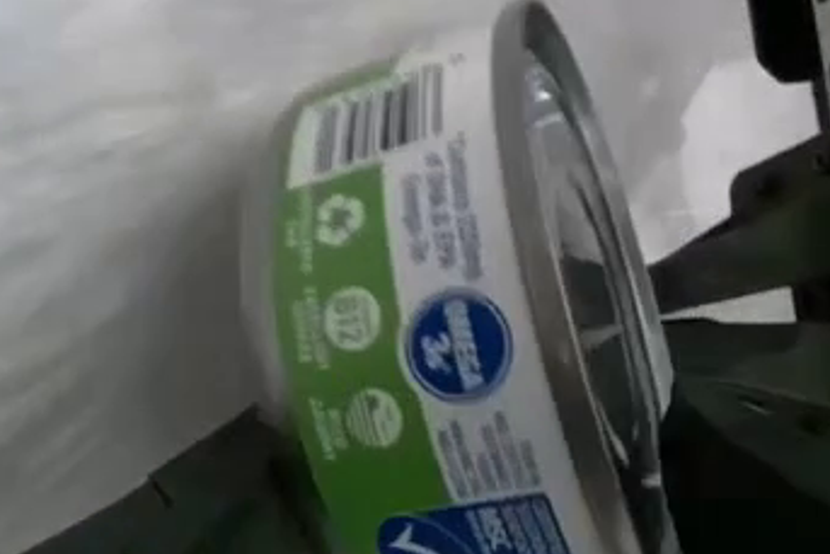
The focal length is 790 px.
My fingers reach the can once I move 7 millimeters to the left, 27 millimeters up and 25 millimeters back.
